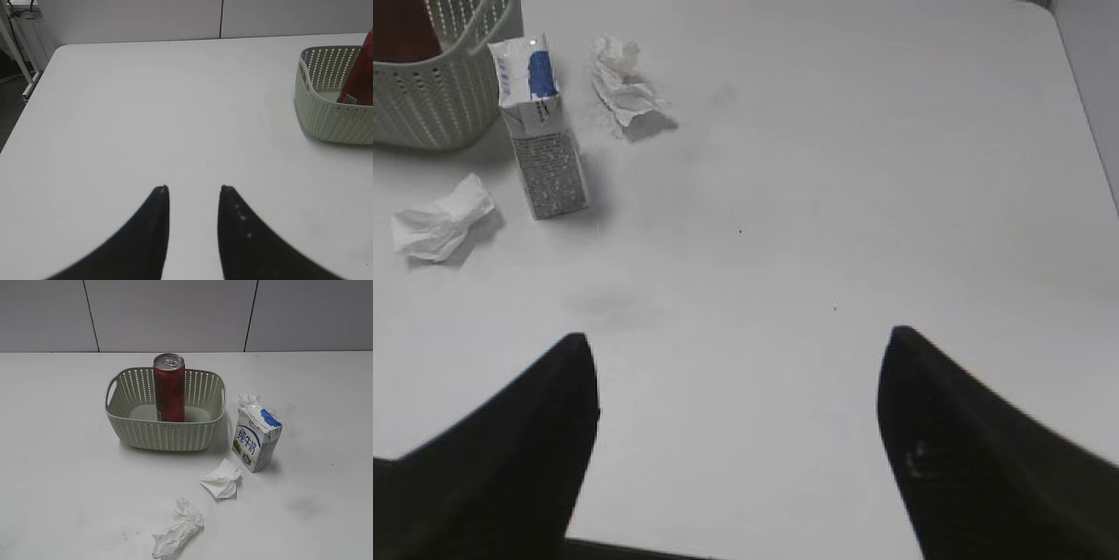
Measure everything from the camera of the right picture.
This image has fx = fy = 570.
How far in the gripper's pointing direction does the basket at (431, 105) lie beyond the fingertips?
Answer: It's 31.4 cm.
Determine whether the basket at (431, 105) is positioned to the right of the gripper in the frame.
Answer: no
